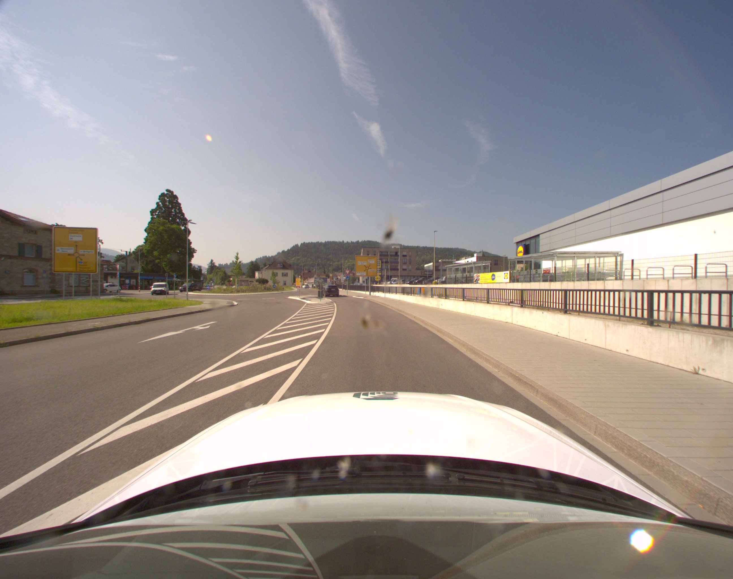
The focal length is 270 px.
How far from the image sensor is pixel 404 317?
46.2 ft

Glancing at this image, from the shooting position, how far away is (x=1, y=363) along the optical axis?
5867 millimetres

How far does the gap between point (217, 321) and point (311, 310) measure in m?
6.47

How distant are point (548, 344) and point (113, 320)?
17.2 meters

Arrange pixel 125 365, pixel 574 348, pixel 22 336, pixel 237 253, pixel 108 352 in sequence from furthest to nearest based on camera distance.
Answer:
1. pixel 237 253
2. pixel 22 336
3. pixel 108 352
4. pixel 574 348
5. pixel 125 365

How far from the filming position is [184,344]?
7.55 meters

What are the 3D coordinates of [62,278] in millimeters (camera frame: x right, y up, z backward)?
(-43084, 1292, -38209)

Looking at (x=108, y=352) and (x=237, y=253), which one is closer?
(x=108, y=352)

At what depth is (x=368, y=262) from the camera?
127 feet

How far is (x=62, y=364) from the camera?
5.71 m

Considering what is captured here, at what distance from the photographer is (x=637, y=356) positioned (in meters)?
5.50

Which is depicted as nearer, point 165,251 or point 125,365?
point 125,365

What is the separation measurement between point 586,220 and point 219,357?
31106mm

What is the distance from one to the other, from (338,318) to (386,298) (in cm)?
1523

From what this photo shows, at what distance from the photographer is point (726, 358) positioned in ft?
13.4

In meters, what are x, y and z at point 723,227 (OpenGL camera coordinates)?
(19.40, 3.29, -15.13)

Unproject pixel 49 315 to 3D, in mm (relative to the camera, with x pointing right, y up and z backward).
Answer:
(-14272, -1220, -12168)

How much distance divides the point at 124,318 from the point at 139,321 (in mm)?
1032

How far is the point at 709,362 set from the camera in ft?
14.0

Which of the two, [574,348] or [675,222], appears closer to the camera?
[574,348]

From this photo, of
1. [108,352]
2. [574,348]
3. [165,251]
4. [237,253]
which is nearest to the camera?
[574,348]

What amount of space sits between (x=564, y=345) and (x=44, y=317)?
19505 mm

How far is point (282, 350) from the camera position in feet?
21.9
